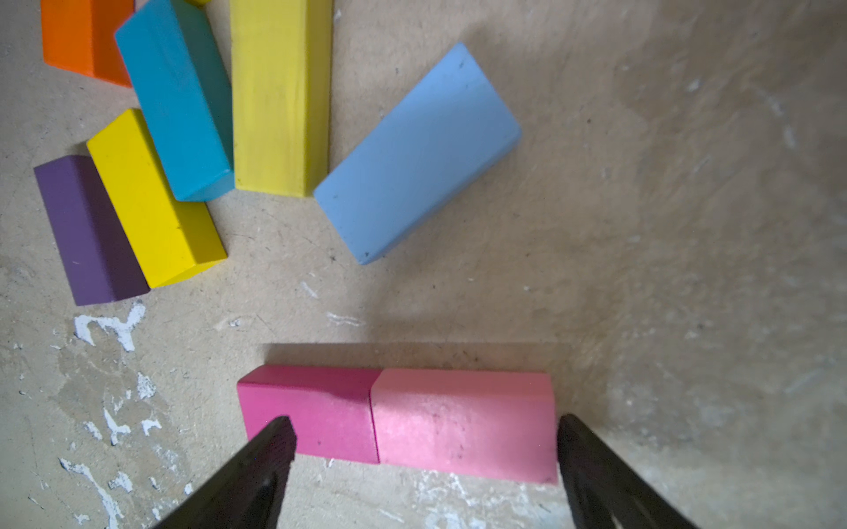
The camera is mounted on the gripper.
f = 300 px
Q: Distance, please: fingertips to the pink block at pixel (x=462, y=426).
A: about 13 millimetres
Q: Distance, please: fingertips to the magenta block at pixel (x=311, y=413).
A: about 45 millimetres
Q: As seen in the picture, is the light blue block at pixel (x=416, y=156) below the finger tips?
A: no
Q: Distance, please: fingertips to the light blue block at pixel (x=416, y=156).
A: about 80 millimetres
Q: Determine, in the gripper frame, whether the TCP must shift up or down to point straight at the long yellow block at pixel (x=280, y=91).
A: up
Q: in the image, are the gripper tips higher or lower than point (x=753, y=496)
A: higher
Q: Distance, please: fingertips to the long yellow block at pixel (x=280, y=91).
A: about 112 millimetres
